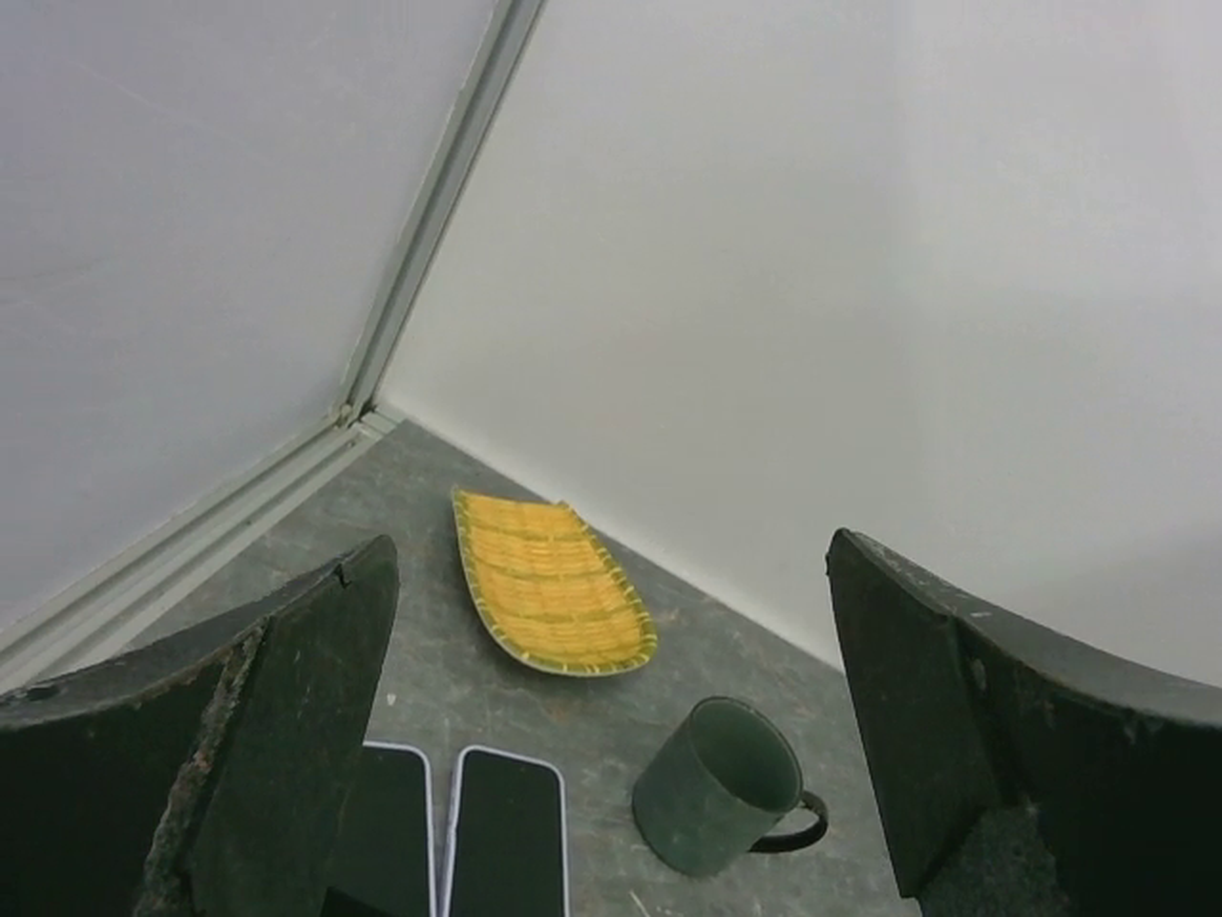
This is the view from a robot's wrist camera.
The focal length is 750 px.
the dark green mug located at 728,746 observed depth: 54.0 centimeters.
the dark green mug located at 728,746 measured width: 12.0 centimeters.
